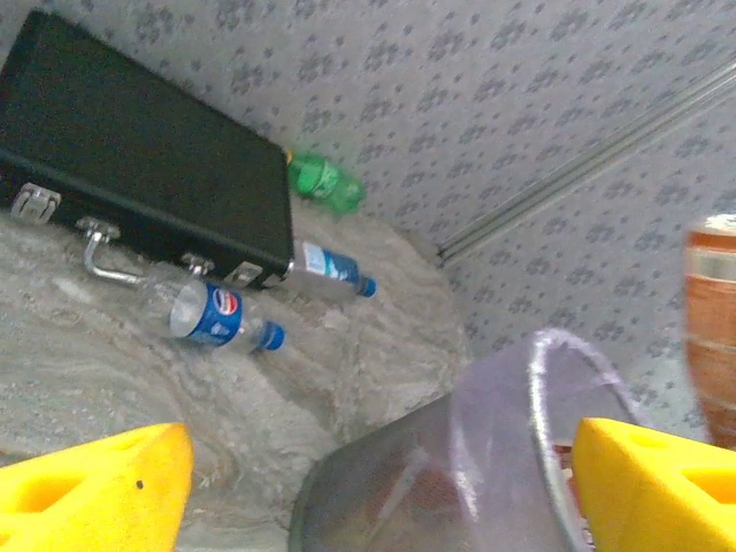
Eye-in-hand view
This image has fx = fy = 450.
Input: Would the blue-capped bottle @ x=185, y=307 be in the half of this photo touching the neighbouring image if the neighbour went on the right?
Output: no
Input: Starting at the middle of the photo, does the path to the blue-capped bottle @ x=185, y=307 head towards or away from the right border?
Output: away from
